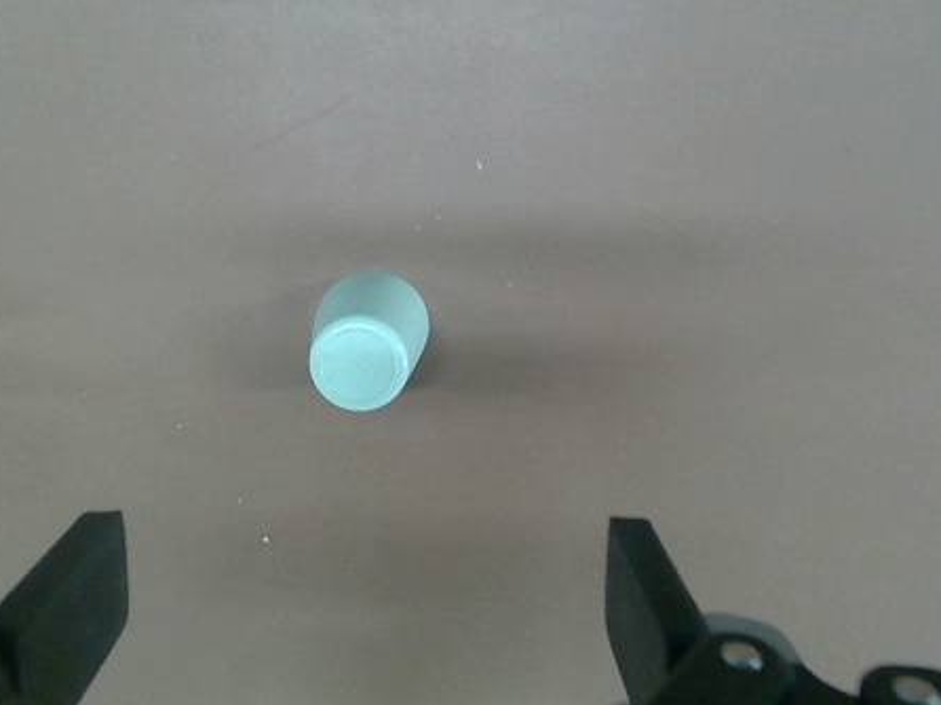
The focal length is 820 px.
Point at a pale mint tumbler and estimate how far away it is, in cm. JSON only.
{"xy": [370, 330], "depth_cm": 45.3}
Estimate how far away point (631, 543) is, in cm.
13.8
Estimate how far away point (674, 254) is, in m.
0.53
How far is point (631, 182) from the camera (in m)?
0.52
